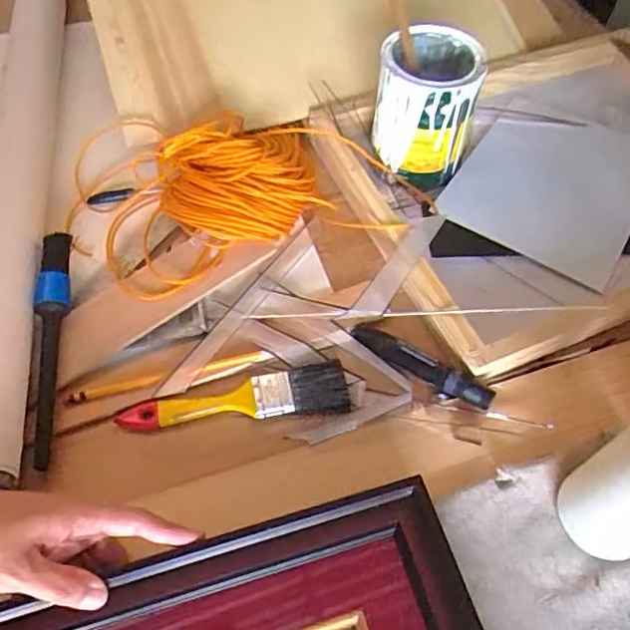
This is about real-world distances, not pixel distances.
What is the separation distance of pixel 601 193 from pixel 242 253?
19.06 inches

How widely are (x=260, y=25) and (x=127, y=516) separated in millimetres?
875

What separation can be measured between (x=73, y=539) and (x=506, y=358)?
0.367 metres

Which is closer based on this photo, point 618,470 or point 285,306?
point 618,470

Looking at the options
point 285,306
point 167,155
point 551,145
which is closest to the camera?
point 285,306

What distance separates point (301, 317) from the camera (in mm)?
532

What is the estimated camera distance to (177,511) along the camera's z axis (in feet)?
1.506

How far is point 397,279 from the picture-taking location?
0.548 metres

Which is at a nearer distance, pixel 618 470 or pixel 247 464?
pixel 618 470

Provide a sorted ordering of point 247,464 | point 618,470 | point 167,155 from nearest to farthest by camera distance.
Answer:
point 618,470
point 247,464
point 167,155

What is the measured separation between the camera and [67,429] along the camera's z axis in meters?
0.490

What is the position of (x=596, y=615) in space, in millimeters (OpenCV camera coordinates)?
(200, 213, 410)

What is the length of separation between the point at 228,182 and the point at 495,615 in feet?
1.434

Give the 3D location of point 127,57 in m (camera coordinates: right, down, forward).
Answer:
(-0.220, -0.302, 0.677)

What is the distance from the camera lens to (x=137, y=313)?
0.540 m

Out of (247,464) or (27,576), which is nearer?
(27,576)

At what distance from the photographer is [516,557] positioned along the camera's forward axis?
43.1 cm

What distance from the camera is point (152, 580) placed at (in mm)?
396

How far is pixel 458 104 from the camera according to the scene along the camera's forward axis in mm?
567

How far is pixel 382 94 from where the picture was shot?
587 millimetres

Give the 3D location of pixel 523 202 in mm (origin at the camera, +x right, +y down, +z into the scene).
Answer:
(271, -146, 751)

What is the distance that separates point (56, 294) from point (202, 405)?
176 mm

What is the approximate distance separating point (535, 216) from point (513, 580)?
488 millimetres
